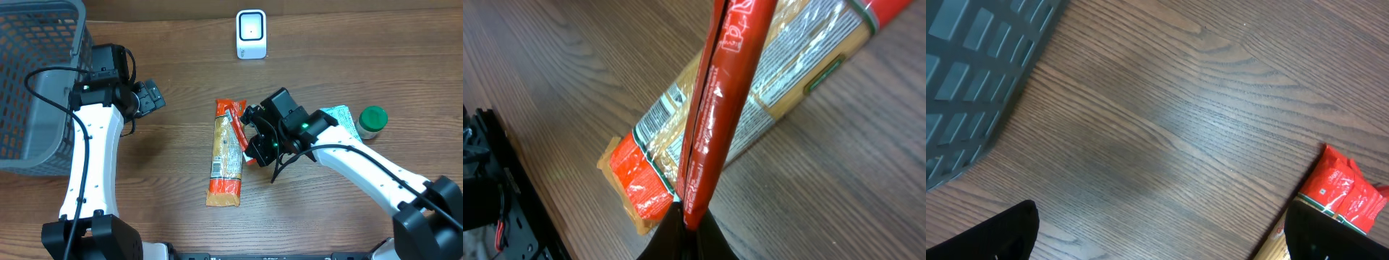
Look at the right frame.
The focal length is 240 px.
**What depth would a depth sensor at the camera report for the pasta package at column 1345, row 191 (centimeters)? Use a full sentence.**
The distance between the lens and the pasta package at column 1345, row 191 is 24.8 cm.

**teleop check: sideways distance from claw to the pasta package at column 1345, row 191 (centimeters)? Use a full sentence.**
Lining my fingers up with the pasta package at column 1345, row 191 takes a sideways move of 20.0 cm right.

